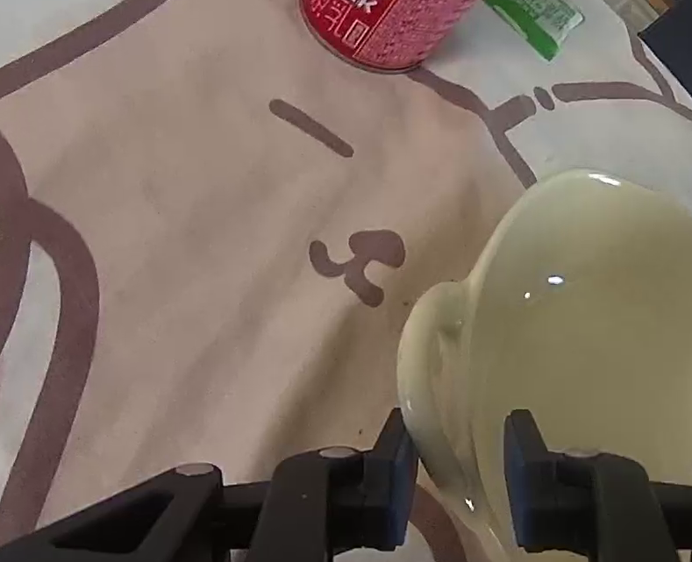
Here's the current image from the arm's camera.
Quick check: how far is the spot at pixel 335,104 from the cartoon-print cloth near 28,177? Use metres.
Answer: approximately 0.118 meters
What's the z-distance of the cartoon-print cloth near 28,177 from the camera? Use metres.
Answer: approximately 0.186 meters
Camera-to-spot at pixel 60,295 range? Use metres.
Answer: approximately 0.178 meters
Please report the distance between the lens and the spot at pixel 132,380. Use metres.
Answer: approximately 0.178 meters
Please report the distance between the lens and the spot at pixel 154,366. Use metres.
Answer: approximately 0.182 meters
